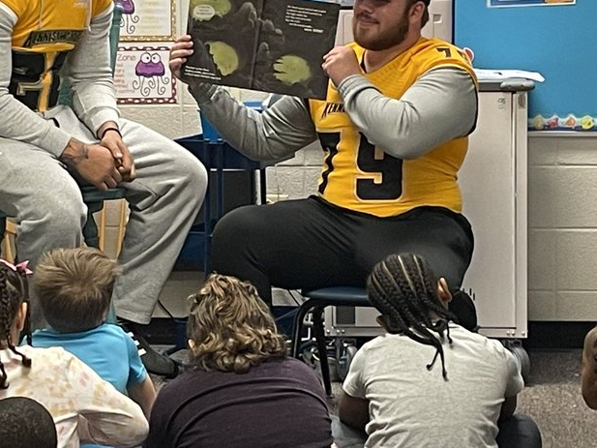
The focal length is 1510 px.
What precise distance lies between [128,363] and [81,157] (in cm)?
90

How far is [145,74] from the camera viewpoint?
16.6ft

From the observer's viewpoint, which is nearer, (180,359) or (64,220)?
(64,220)

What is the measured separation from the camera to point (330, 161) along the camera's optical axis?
13.7 ft

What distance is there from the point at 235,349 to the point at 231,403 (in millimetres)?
110

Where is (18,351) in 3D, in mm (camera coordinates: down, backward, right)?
(238, -2806, -521)

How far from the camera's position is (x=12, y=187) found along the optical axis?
3.82m

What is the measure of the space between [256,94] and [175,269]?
66 cm

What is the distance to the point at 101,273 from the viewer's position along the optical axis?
3.18 metres

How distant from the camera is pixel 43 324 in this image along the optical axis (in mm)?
3949

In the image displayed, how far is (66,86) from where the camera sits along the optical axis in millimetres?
4218

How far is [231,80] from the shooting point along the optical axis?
405 centimetres

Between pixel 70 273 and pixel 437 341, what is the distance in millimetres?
772

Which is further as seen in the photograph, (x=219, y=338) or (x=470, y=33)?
(x=470, y=33)

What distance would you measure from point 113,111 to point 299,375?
57.0 inches

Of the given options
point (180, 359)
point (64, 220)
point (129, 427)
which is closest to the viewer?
point (129, 427)

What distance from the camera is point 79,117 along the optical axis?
422cm

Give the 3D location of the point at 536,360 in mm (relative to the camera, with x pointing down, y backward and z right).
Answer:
(442, -4986, 772)

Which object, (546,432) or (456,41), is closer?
(546,432)

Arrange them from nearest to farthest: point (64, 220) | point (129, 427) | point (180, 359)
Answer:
1. point (129, 427)
2. point (64, 220)
3. point (180, 359)

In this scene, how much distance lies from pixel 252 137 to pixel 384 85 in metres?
0.42

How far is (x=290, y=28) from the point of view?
404cm

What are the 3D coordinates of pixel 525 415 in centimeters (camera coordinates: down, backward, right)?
(54, -434, 64)
